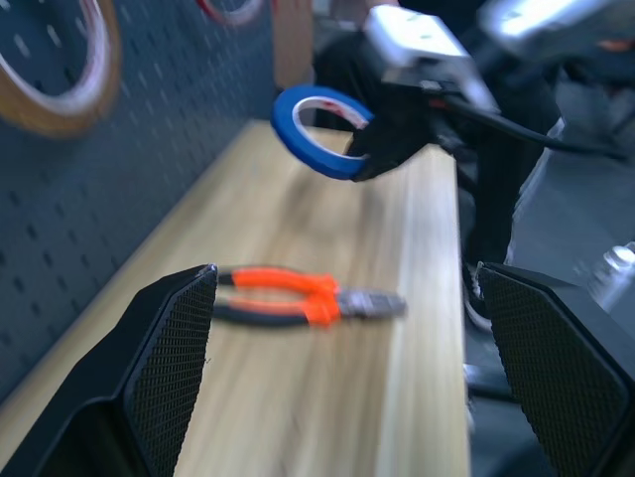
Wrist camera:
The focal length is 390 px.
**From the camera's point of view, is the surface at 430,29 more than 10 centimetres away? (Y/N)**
Y.

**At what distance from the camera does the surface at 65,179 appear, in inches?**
10.0

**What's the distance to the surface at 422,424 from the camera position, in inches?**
9.5

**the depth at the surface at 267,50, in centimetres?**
56.1

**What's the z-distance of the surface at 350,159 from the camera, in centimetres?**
32.1

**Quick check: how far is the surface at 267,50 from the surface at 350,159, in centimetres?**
33.4

